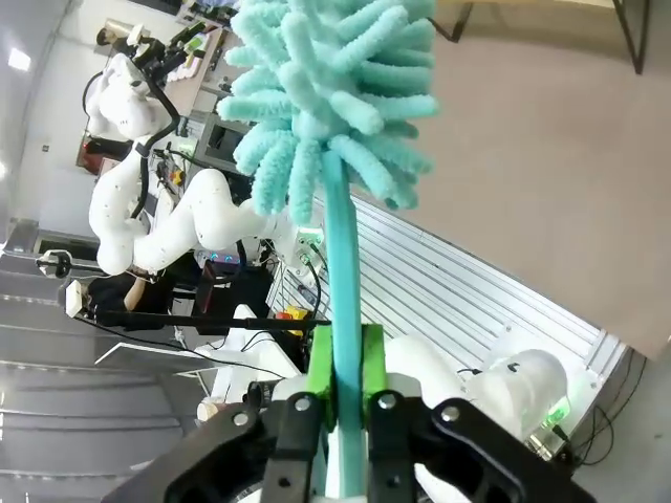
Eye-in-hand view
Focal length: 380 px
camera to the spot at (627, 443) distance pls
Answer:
approx. 93 cm
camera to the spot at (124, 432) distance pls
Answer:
approx. 291 cm
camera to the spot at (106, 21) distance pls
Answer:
approx. 416 cm
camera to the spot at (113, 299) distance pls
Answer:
approx. 248 cm
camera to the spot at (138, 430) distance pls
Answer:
approx. 306 cm
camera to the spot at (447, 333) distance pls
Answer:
approx. 79 cm
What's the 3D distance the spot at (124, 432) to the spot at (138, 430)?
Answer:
approx. 17 cm
